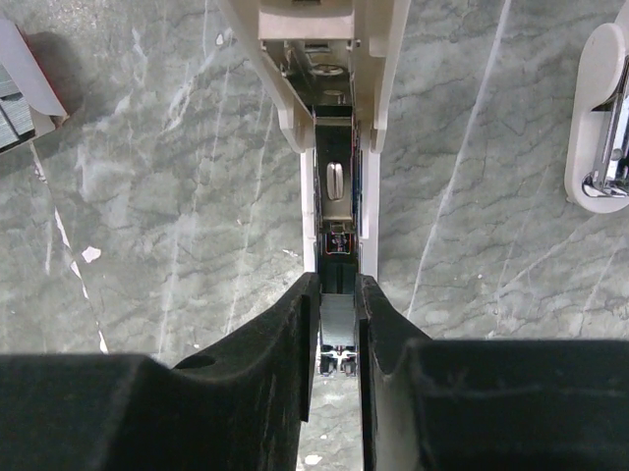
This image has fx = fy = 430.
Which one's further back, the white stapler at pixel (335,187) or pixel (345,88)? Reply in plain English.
Out of the white stapler at pixel (335,187) and pixel (345,88), the one further from the camera is the white stapler at pixel (335,187).
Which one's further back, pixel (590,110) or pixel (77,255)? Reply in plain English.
Out of pixel (590,110) and pixel (77,255), the one further from the camera is pixel (77,255).
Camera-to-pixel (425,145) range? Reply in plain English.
Measured from the camera, pixel (425,145) is 16.3 centimeters away.
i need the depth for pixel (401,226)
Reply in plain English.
Pixel (401,226) sits 17.3 centimeters from the camera.
